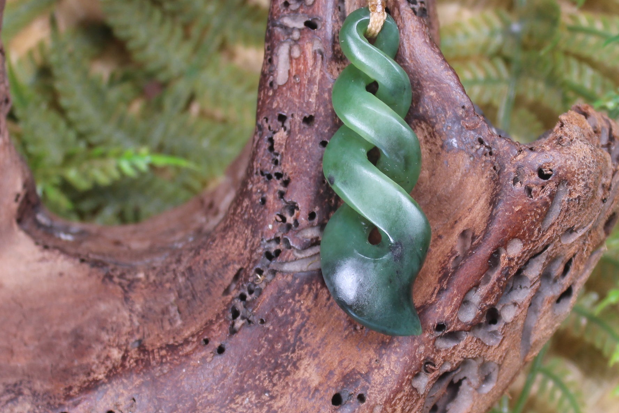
[request] Length of the green jade pendant at 373,187 (longest side)? Round it.
[reply] 0.06 meters
[request] distance from camera to the green jade pendant at 373,187? Round it.
[reply] 0.16 meters
